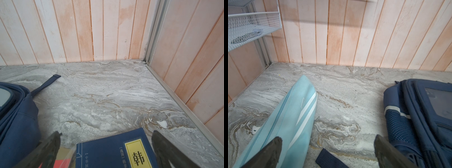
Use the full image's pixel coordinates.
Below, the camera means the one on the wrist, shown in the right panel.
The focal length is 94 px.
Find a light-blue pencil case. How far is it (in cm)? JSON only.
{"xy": [290, 123], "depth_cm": 15.2}
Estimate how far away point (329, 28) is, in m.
0.401
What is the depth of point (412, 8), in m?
0.364
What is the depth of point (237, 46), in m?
0.192
